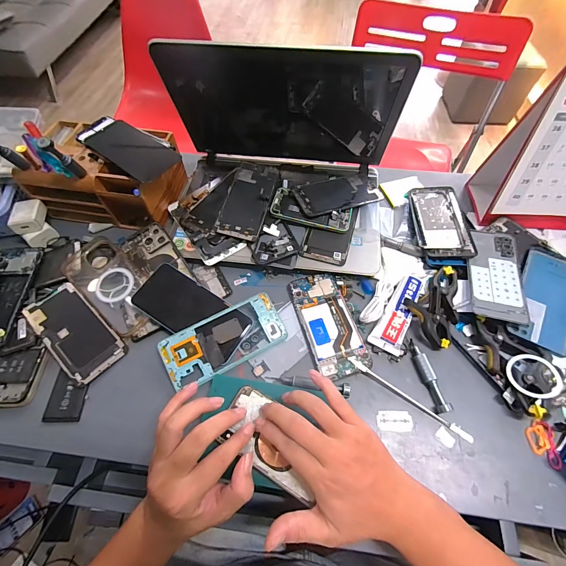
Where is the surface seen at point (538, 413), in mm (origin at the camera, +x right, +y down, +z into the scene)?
(291, 148, 350)

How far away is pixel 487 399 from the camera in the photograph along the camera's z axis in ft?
1.27

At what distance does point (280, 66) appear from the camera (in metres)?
0.55

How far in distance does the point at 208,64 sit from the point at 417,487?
730mm

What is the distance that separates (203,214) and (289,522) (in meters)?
0.42

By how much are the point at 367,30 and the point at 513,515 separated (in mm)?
1138

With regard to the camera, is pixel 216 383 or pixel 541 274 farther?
pixel 541 274

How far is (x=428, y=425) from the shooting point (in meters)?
0.37

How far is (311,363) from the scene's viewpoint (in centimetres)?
41.0

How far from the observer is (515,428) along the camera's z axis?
0.37 metres

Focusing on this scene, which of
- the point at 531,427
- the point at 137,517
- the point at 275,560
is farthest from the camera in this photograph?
the point at 275,560

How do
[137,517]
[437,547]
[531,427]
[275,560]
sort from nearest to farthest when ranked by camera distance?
[437,547], [137,517], [531,427], [275,560]

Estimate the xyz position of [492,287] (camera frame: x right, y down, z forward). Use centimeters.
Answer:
(29.7, 0.6, 43.4)

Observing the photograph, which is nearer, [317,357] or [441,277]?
[317,357]

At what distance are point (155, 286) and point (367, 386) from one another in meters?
0.32

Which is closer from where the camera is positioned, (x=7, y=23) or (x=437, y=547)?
(x=437, y=547)

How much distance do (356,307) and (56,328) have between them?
0.42 metres

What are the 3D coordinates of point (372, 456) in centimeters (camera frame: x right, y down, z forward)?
(8.9, 17.4, 30.9)

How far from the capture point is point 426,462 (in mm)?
355

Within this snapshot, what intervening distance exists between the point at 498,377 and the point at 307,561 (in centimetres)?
42.5

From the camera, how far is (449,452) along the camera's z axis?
0.36 metres

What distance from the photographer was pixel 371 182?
0.55m

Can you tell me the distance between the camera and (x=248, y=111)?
22.61 inches
